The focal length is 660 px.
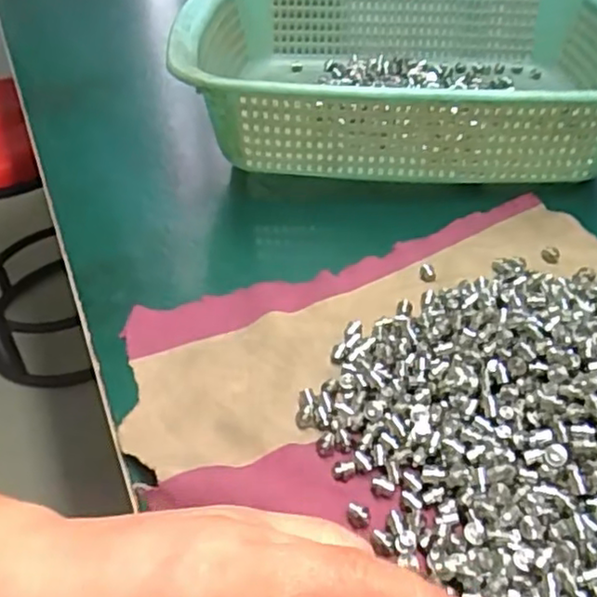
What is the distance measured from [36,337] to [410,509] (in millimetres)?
1128

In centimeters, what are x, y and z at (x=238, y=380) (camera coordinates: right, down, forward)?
(-2.7, 3.8, 30.7)

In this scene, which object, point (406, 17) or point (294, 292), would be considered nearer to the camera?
point (294, 292)

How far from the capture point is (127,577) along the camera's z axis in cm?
18.6

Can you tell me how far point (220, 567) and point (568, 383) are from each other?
156 mm

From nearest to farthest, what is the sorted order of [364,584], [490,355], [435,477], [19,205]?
[364,584] < [435,477] < [490,355] < [19,205]

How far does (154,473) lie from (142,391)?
54 mm

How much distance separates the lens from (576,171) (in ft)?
1.267

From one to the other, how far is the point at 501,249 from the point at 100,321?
0.219 metres

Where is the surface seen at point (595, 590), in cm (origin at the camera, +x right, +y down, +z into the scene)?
(10.0, 9.8, 22.5)

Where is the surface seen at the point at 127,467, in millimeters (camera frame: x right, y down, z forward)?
(-69, 69, 278)

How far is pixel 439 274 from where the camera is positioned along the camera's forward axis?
1.151ft

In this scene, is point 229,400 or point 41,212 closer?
point 229,400

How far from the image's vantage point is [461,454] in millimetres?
260

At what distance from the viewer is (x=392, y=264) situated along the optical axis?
0.360m

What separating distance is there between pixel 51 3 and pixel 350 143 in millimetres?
1016

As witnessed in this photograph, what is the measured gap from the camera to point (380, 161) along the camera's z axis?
15.25 inches

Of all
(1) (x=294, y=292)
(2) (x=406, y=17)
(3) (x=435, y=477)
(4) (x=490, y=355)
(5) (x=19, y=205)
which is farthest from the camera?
(5) (x=19, y=205)

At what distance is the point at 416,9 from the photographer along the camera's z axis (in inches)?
19.73

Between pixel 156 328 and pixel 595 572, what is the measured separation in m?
0.218

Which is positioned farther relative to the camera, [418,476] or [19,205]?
[19,205]

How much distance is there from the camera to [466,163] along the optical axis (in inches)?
15.04

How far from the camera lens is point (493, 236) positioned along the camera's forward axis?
0.372 metres
